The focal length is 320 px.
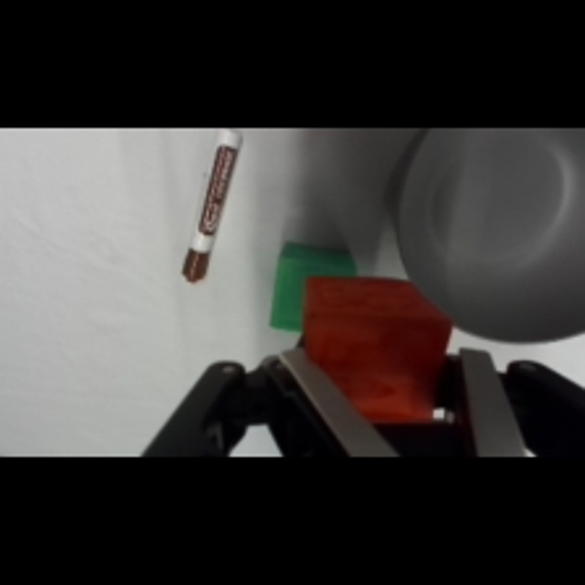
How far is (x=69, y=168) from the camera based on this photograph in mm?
255

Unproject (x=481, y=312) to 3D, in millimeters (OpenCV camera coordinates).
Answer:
(139, 12, 233)

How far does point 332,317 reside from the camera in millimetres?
109

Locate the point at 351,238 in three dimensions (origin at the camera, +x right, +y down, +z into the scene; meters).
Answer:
(0.047, -0.047, 0.259)

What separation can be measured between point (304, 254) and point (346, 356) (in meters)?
0.130

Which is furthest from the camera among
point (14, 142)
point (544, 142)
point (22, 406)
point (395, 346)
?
point (22, 406)

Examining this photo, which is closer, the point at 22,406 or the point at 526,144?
the point at 526,144

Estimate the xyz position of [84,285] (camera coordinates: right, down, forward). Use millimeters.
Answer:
(-191, -10, 289)

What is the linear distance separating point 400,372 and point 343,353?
2.2 cm

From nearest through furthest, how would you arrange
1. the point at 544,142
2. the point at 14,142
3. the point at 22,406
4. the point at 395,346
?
the point at 395,346 < the point at 544,142 < the point at 14,142 < the point at 22,406

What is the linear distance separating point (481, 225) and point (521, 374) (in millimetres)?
176

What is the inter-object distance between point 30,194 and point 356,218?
27.2 cm

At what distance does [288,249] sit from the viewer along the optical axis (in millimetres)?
241

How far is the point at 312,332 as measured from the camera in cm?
11.1

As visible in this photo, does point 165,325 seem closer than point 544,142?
No

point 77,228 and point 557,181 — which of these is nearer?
point 557,181

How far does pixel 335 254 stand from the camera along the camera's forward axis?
0.248 m

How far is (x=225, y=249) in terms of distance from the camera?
26.9cm

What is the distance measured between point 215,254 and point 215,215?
0.038 metres

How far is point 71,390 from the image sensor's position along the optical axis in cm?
33.1

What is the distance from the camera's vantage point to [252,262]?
10.68 inches

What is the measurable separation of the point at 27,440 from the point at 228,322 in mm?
287

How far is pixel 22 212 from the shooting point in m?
0.270
